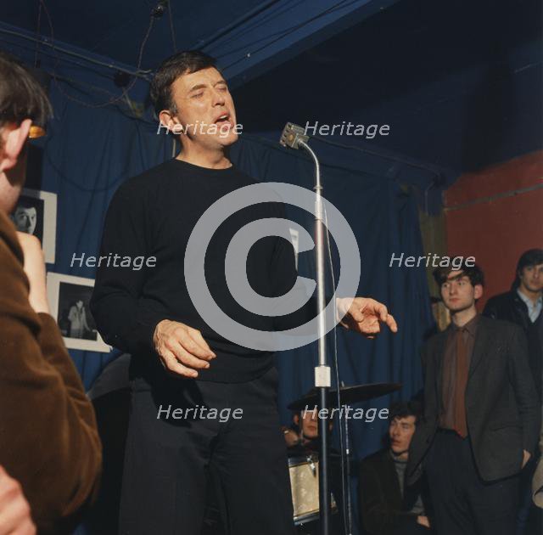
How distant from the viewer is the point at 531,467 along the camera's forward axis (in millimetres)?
5414

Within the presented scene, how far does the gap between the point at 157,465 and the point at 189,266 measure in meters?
0.54

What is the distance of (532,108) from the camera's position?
18.4 ft

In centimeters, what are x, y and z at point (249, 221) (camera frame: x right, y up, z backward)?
(-7, 14, -208)

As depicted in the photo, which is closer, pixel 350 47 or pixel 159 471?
pixel 159 471

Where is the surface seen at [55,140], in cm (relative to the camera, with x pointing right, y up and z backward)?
(-138, 81, -438)

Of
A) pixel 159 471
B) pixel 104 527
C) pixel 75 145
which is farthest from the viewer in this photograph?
pixel 75 145

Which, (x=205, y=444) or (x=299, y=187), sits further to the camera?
(x=299, y=187)

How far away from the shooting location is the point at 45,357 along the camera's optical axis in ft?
2.95

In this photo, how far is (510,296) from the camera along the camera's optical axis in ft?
19.4

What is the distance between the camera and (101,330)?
1807 mm

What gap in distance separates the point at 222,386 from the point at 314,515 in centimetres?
229

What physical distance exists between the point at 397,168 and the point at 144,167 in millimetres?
2669

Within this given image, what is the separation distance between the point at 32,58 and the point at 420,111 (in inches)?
119

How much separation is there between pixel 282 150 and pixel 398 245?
1.43 metres

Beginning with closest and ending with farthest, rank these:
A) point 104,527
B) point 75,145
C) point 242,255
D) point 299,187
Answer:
point 242,255 < point 104,527 < point 75,145 < point 299,187

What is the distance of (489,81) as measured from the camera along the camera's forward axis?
5234mm

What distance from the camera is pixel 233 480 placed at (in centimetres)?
174

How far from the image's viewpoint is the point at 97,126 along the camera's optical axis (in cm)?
459

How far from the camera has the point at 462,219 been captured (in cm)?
673

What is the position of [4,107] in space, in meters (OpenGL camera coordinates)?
(-0.37, 0.22, -0.94)

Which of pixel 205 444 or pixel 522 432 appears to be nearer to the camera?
pixel 205 444

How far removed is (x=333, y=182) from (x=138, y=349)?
4509 millimetres
